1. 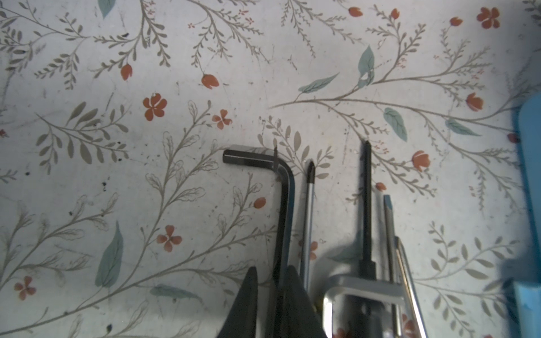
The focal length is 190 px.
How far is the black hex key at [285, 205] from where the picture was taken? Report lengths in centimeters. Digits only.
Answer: 11.6
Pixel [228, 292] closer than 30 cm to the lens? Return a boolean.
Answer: true
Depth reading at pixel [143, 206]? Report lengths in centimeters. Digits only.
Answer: 11.7
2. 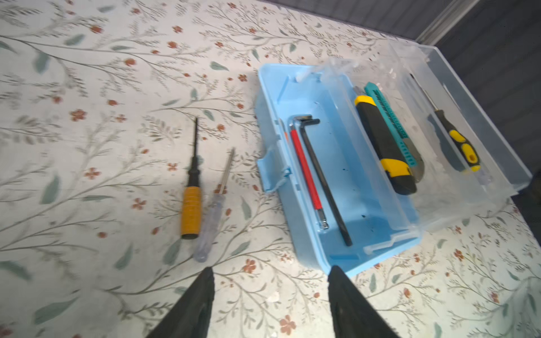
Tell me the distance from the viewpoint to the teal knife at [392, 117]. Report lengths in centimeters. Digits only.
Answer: 28.5
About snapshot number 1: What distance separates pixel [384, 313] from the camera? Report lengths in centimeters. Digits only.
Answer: 10.7
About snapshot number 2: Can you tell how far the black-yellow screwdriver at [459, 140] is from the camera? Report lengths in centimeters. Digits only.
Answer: 22.7
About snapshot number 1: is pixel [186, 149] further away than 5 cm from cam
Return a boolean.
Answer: true
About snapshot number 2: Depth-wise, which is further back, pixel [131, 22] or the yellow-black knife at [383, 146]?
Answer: pixel [131, 22]
